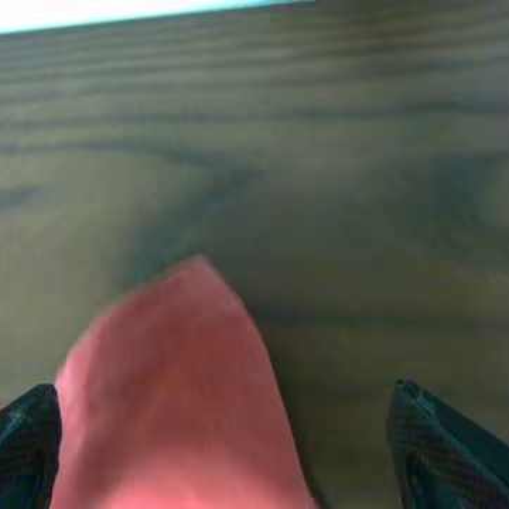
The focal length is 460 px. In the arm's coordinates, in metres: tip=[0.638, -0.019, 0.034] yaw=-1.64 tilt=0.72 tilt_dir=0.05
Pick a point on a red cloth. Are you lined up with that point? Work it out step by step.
Red cloth: pixel (178, 443)
Going straight down, the gripper lands at: (232, 413)
Gap right in the image ≈ -0.014 m
Gap up in the image ≈ -0.008 m
Image right, in the arm's axes = (cos(yaw), sin(yaw)) = (cos(-1.64), sin(-1.64)) = (-0.069, -0.998)
Image up, in the arm's axes = (-sin(yaw), cos(yaw)) = (0.998, -0.069)
Move = gap right × image right + gap up × image up = -0.014 × (-0.069, -0.998) + (-0.008) × (0.998, -0.069) = (-0.007, 0.015) m
Goal = tip + move = (0.638, -0.019) + (-0.007, 0.015) = (0.631, -0.004) m
Distance to move = √((-0.007)² + 0.015²) = 0.017 m
Lined up (within 0.02 m)? 0.017 < 0.02, so yes
